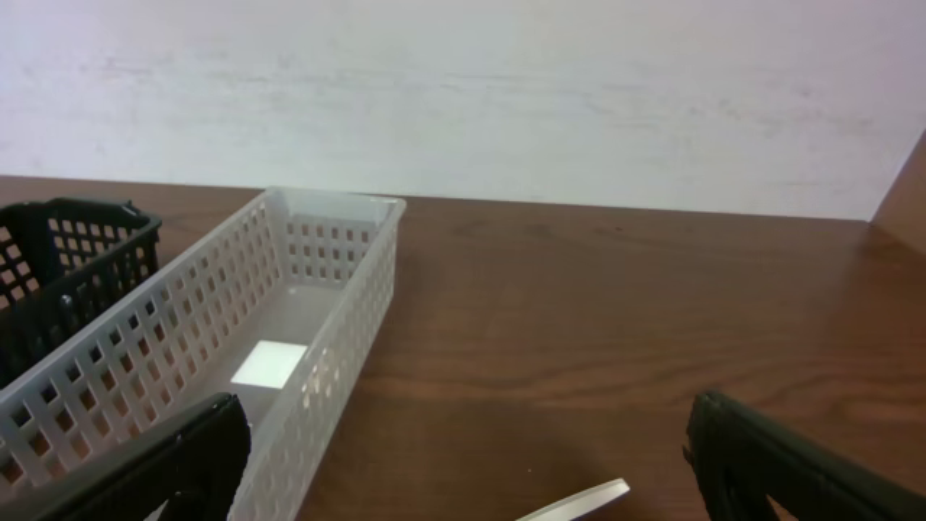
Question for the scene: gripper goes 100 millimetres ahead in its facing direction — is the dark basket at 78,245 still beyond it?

yes

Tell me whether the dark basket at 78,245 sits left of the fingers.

yes

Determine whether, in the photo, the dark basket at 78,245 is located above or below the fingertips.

above

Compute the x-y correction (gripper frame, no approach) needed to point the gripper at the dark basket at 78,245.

298 millimetres left, 70 millimetres down

